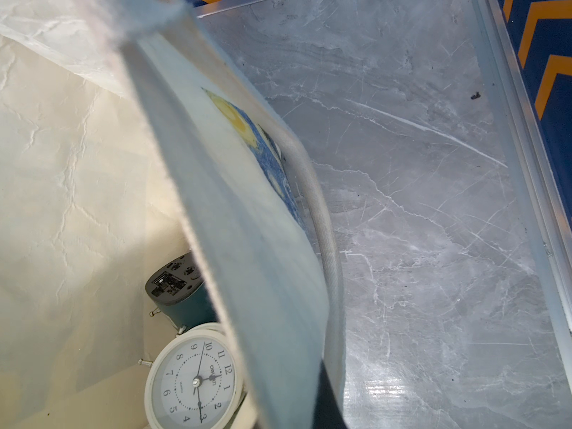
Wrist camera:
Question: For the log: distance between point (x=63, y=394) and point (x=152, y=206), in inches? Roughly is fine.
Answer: Somewhere around 7 in.

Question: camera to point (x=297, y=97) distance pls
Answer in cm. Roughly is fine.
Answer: 37 cm.

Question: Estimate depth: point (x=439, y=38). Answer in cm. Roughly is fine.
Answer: Maybe 35 cm.

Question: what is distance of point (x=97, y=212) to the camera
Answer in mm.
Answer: Roughly 268 mm from the viewpoint.

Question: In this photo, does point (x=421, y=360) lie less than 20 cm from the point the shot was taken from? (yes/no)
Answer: No

